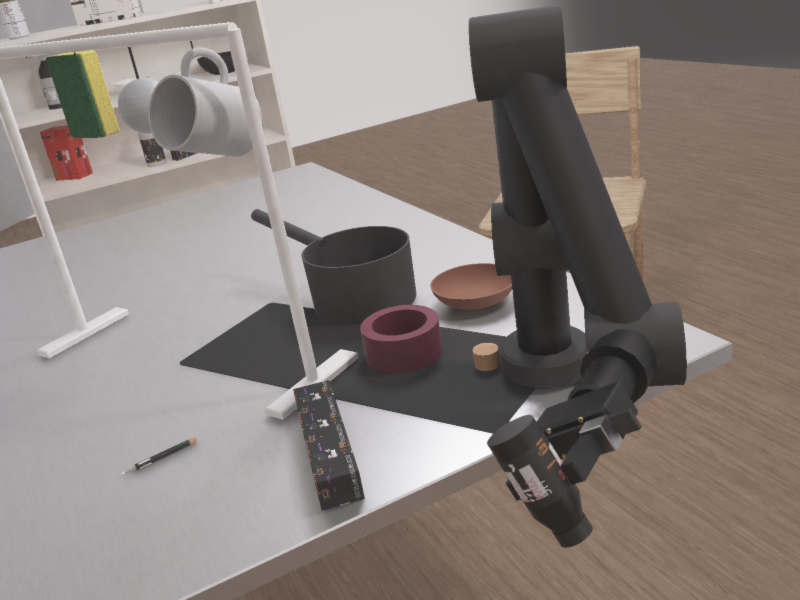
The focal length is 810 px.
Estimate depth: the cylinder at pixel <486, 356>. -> around 102.2 centimeters
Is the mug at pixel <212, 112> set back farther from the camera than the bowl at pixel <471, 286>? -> no
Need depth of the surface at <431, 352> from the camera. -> around 106.5 centimeters
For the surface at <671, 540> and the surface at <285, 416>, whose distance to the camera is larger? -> the surface at <671, 540>
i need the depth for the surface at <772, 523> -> around 171.6 centimeters
